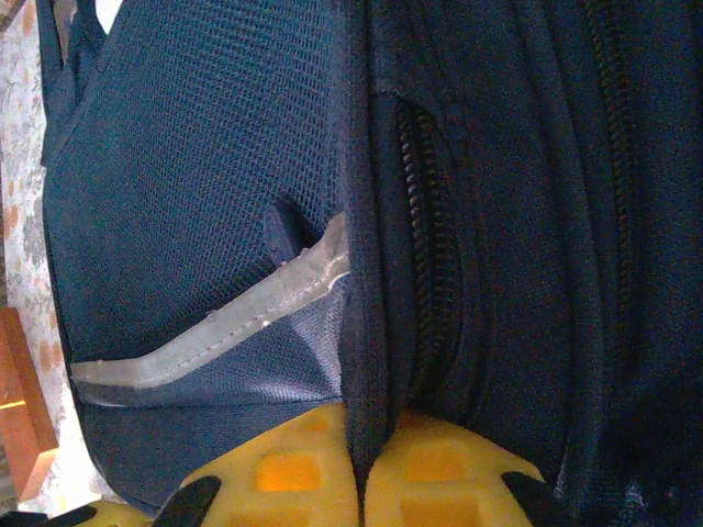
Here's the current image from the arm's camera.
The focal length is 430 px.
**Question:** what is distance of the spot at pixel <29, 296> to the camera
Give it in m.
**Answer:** approximately 0.532 m

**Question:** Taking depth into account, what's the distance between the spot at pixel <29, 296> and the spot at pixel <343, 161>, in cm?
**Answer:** approximately 61.8 cm

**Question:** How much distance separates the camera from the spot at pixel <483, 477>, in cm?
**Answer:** approximately 6.2 cm

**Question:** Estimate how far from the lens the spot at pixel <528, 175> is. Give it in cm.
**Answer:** approximately 8.8 cm

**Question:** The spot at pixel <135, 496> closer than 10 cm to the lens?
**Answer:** no

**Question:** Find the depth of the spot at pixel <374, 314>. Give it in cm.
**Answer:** approximately 6.9 cm

